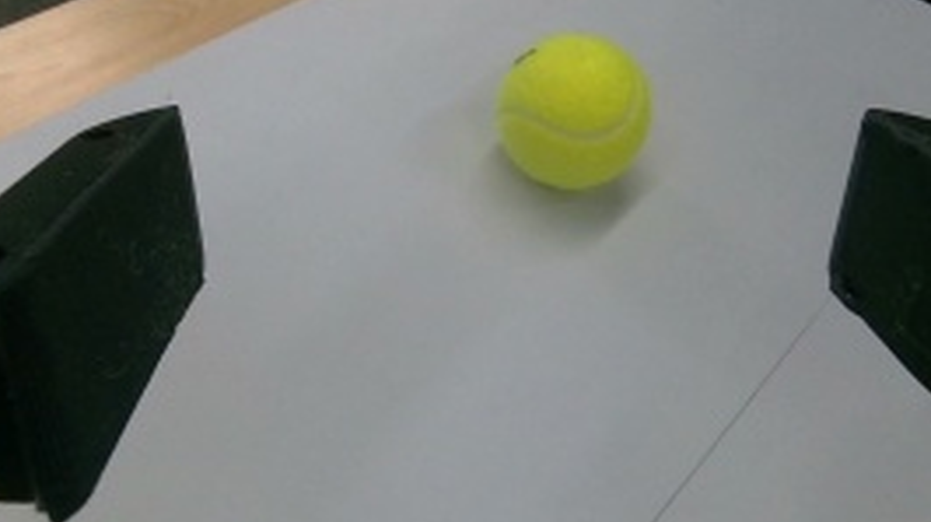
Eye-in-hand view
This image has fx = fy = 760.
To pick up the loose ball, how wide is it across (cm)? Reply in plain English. Around 6.1 cm across.
